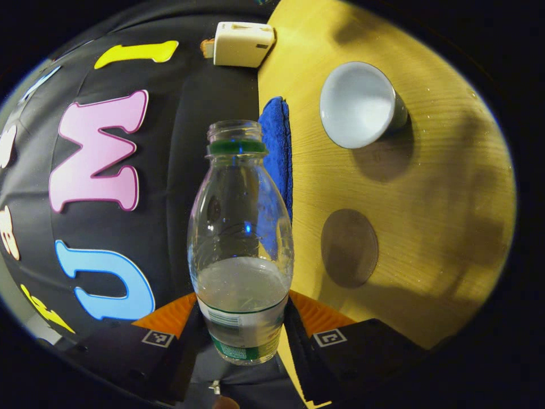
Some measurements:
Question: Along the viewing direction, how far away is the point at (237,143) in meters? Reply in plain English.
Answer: About 0.08 m.

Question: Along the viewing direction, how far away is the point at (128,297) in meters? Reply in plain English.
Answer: About 0.35 m.

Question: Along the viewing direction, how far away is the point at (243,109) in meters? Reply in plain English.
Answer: About 0.47 m.

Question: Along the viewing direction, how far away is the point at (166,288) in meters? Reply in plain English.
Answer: About 0.41 m.

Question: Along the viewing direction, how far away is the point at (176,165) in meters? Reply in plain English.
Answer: About 0.40 m.

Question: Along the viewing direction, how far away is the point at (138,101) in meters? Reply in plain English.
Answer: About 0.31 m.

